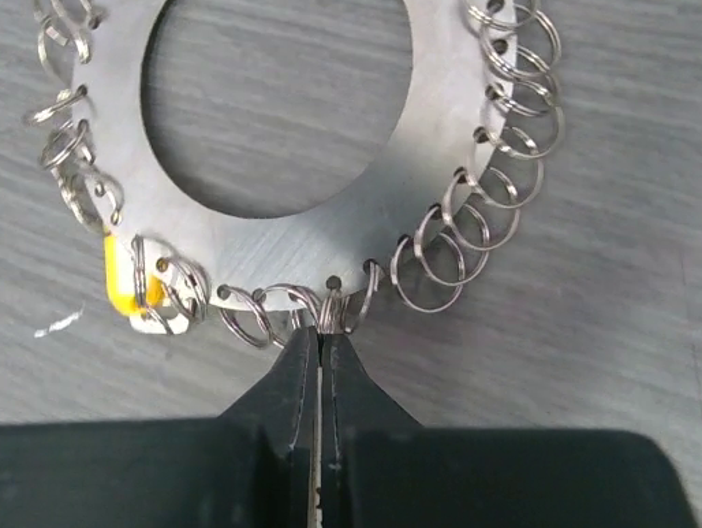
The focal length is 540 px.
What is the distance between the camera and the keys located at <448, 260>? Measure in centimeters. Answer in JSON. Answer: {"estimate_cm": 15.0}
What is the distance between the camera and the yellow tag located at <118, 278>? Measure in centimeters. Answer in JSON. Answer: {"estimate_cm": 16.7}
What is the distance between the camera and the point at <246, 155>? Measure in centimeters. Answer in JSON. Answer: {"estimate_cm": 16.5}
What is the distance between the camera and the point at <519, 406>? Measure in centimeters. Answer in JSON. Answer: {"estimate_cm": 14.7}
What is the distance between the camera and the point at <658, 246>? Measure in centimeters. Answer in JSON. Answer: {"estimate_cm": 13.8}
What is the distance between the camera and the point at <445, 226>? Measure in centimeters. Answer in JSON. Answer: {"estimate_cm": 14.6}
